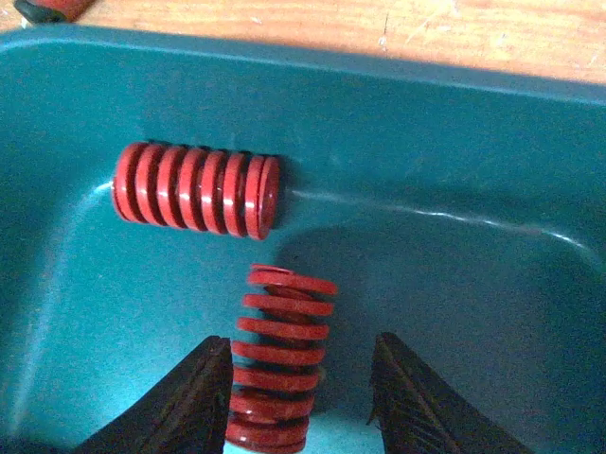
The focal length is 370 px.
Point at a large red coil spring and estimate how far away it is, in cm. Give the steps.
Pixel: (201, 189)
Edges: (190, 227), (200, 148)
Apparent size = √((200 - 190)² + (227 - 148)²) = 80 px
Real size ≈ 2.7 cm
Depth = focal length · real size / apparent size = 370 · 2.7 / 80 = 12.5 cm
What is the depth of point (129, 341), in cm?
13.5
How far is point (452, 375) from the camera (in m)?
0.128
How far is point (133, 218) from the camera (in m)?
0.128
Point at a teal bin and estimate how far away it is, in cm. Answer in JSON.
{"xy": [442, 189], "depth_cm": 13.0}
